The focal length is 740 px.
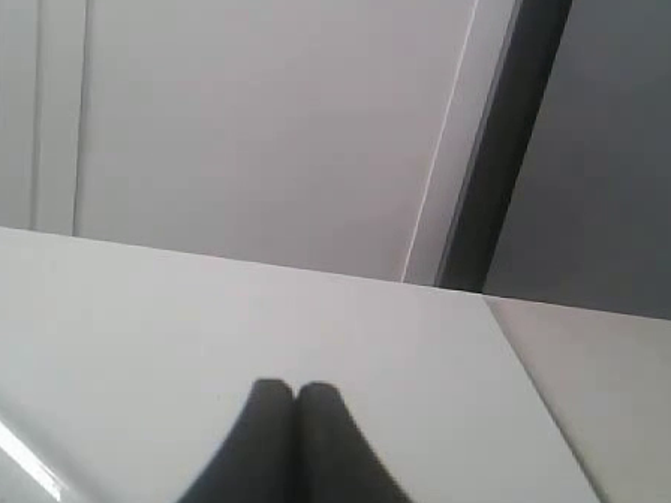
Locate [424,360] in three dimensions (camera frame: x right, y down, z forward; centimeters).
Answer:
(7.6, 9.2, 63.6)

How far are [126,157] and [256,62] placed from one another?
0.830 ft

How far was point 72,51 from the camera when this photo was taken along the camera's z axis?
106.4cm

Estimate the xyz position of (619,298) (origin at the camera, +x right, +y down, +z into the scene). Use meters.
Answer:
(0.421, 0.070, 1.133)

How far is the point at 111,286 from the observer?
64.8 cm

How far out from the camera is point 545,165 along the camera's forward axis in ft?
3.682

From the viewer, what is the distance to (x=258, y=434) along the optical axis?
0.312 feet

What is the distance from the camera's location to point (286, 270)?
74.7 cm

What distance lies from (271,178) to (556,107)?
436 mm

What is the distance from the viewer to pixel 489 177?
3.779 ft

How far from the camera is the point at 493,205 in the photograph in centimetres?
117.2

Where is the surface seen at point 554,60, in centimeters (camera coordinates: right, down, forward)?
(31.2, -27.3, 107.6)

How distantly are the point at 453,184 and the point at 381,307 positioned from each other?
52.6 cm

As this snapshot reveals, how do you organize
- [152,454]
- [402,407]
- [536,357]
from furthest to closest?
[536,357] → [402,407] → [152,454]

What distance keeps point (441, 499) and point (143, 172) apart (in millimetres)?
811

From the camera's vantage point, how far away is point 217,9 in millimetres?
1057

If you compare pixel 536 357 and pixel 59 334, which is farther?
pixel 536 357

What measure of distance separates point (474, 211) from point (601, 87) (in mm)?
255

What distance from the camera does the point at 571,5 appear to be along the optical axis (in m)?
1.050

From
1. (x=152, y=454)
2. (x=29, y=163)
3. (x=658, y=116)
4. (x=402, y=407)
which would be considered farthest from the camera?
(x=29, y=163)

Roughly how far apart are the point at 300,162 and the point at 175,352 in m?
0.625

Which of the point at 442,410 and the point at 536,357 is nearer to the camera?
the point at 442,410

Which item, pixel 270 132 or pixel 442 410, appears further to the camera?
pixel 270 132
